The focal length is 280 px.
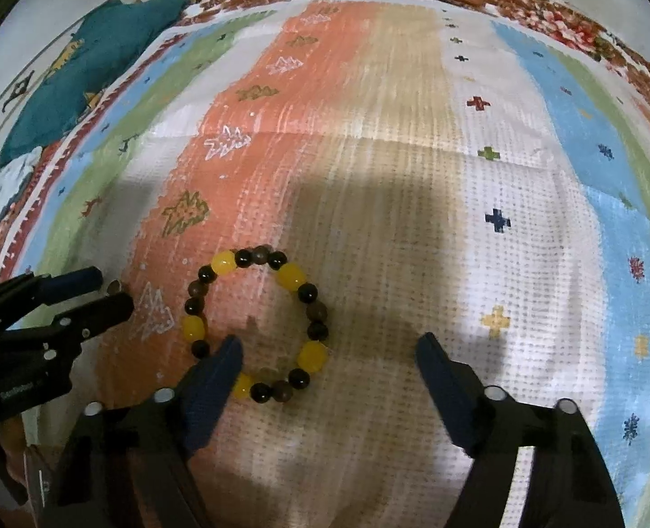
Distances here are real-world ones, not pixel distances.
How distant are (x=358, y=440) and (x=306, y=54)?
0.336 meters

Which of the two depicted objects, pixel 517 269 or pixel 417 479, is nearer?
pixel 417 479

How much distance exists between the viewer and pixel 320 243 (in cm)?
14.2

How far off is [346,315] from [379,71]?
8.74 inches

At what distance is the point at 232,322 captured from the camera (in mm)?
132

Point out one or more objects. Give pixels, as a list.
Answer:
- bracelet (257, 327)

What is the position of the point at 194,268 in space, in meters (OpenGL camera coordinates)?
(-0.075, -0.002, -0.147)

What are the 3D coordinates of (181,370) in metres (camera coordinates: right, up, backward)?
(-0.076, -0.056, -0.124)

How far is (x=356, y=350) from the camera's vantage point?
119mm

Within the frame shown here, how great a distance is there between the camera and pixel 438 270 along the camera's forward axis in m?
0.128

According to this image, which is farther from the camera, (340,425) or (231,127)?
(231,127)

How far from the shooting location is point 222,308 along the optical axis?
0.444ft

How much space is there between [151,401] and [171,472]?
0.030 metres

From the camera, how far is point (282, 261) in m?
0.136

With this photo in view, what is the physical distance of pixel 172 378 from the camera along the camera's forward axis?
0.404 ft

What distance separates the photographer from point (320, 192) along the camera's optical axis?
0.155 metres

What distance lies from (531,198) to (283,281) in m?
0.156

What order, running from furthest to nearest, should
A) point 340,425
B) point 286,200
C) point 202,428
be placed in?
point 286,200
point 340,425
point 202,428
